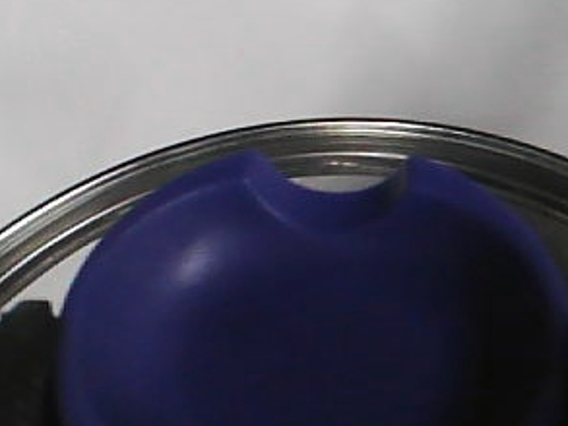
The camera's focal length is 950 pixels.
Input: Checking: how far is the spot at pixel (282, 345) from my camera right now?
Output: It's about 12.1 centimeters away.
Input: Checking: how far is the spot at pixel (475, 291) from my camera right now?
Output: It's about 12.2 centimeters away.
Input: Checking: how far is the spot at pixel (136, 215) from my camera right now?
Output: It's about 12.6 centimeters away.
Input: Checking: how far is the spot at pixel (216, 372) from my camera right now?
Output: It's about 11.9 centimeters away.
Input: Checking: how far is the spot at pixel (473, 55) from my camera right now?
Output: It's about 46.2 centimeters away.
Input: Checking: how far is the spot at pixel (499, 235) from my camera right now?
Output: It's about 12.2 centimeters away.
